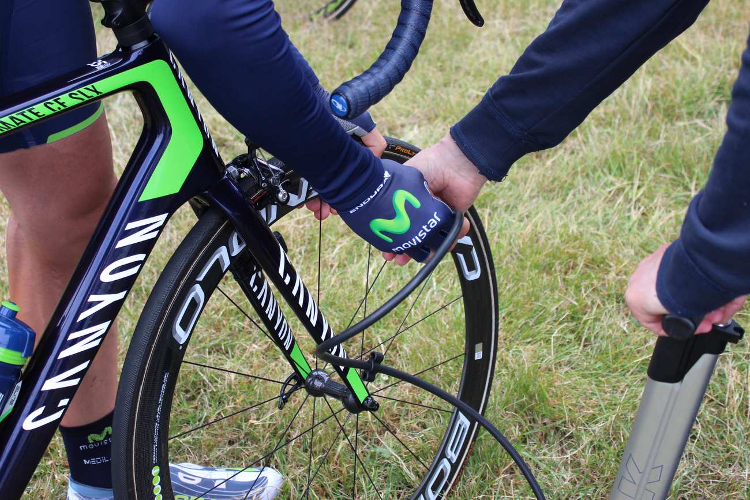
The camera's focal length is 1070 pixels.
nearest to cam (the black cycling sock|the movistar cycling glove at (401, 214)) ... movistar cycling glove
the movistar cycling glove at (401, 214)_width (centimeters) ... 9
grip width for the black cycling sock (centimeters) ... 8
